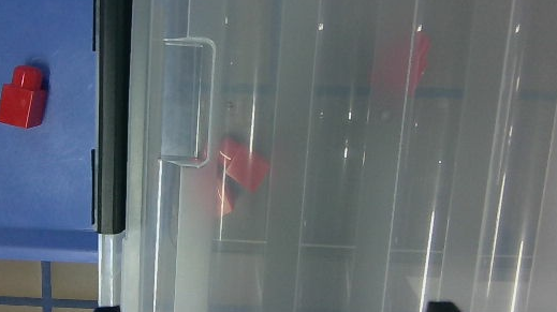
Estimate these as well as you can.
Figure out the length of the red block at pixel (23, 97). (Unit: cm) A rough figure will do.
6 cm end to end.
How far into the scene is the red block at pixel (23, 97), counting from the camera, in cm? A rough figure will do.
It's roughly 49 cm from the lens.
